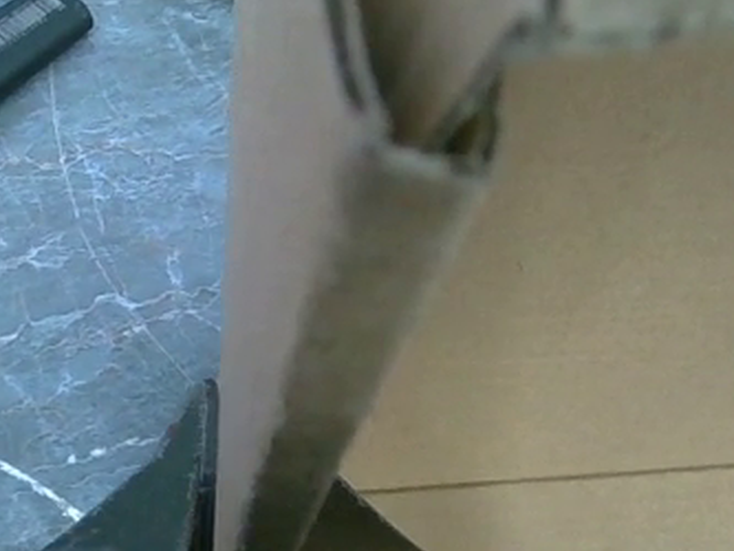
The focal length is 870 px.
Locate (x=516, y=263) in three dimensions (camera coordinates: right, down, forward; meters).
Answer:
(0.026, -0.002, 0.159)

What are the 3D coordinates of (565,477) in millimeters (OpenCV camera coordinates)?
(49, 50, 222)

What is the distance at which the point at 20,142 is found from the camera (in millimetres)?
262

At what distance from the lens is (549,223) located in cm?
15.3

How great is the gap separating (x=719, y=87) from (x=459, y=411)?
3.35 inches

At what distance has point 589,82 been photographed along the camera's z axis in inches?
5.27

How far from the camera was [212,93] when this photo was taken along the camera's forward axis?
28.6cm

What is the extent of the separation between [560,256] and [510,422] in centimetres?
5.2

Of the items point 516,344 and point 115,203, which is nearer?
point 516,344

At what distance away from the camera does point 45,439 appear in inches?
8.81

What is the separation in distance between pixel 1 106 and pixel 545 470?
195 mm

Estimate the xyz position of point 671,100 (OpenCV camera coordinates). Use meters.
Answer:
(0.046, -0.027, 0.139)

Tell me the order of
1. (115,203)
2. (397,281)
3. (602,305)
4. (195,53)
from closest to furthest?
(397,281) < (602,305) < (115,203) < (195,53)

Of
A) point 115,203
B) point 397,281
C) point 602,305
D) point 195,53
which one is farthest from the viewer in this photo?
point 195,53

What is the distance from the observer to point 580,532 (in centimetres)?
21.9

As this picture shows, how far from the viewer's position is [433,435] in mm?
198

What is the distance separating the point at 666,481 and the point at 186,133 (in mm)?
173

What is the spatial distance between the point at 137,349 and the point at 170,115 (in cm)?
8.2

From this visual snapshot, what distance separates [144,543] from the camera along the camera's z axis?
0.08m

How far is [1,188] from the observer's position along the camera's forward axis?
253 millimetres

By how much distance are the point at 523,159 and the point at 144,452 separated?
13.8cm

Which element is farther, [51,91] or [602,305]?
[51,91]

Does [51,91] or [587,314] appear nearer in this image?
[587,314]
